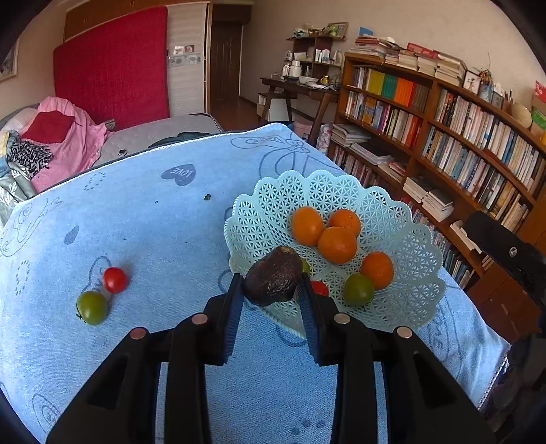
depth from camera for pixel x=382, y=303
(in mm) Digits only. 171
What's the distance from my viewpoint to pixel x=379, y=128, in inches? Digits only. 49.9
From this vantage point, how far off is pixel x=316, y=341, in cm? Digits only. 6.9
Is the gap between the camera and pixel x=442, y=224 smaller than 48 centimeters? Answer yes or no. no
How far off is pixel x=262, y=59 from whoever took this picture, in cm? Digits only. 301.3
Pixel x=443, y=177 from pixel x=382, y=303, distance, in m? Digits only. 1.158
